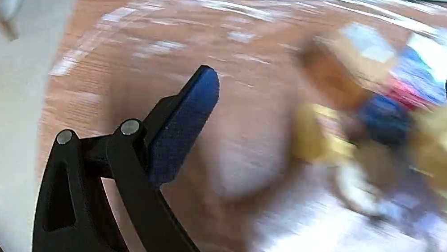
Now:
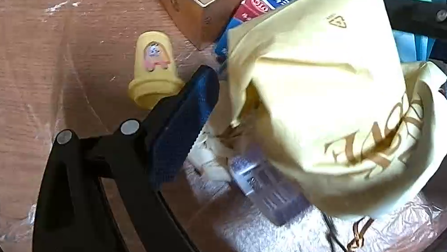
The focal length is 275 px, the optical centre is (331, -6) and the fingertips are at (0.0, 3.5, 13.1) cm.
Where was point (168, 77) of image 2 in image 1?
[347, 145]
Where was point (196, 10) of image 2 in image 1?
[356, 90]
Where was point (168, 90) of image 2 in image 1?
[348, 154]
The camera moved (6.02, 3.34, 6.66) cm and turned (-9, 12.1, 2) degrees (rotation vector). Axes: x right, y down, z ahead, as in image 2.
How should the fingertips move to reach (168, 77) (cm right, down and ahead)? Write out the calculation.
Same point in image 1: (347, 145)
Lens distortion: too large to triangulate
Estimated depth ~ 12.6 cm
Right of the camera ~ -8.9 cm
Down from the camera ~ 4.5 cm
From the fingertips = (right, down, depth) - fingertips = (-8.9, 4.5, 12.6) - (0.0, 3.5, 13.1) = (-8.9, 1.0, -0.5) cm
Between the fingers? no
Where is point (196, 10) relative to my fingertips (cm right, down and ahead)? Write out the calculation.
Same point in image 1: (356, 90)
Lens distortion: too large to triangulate
Estimated depth ~ 14.5 cm
Right of the camera ~ -7.8 cm
Down from the camera ~ 0.9 cm
From the fingertips = (right, down, depth) - fingertips = (-7.8, 0.9, 14.5) - (0.0, 3.5, 13.1) = (-7.8, -2.6, 1.4) cm
Between the fingers? no
